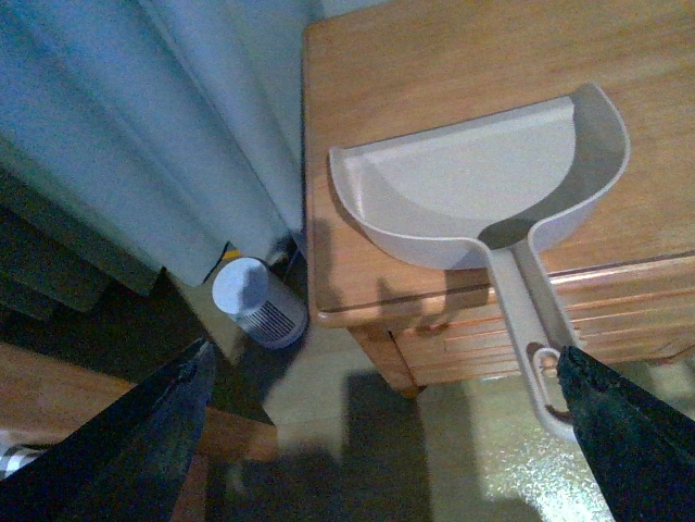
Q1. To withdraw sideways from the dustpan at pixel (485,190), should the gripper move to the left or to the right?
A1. Left

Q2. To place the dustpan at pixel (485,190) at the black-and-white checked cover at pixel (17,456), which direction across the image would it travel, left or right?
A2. Left

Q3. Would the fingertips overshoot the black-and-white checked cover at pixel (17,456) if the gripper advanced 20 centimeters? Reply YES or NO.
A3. YES

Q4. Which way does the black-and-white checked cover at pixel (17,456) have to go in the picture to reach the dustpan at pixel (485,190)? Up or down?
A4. Up

